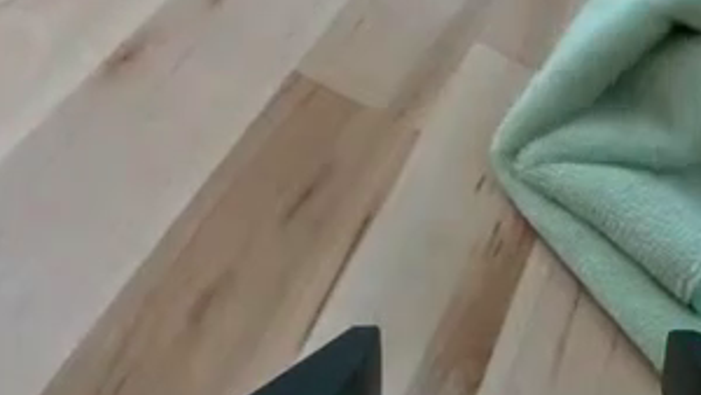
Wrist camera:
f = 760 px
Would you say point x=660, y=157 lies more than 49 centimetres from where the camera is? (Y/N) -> N
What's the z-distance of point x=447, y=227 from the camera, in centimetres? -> 21.9 centimetres
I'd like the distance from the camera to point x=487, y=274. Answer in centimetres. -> 21.3 centimetres
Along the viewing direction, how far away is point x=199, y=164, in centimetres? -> 21.7 centimetres
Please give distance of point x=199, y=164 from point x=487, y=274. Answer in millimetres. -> 85 millimetres
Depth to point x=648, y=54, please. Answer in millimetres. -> 206 millimetres
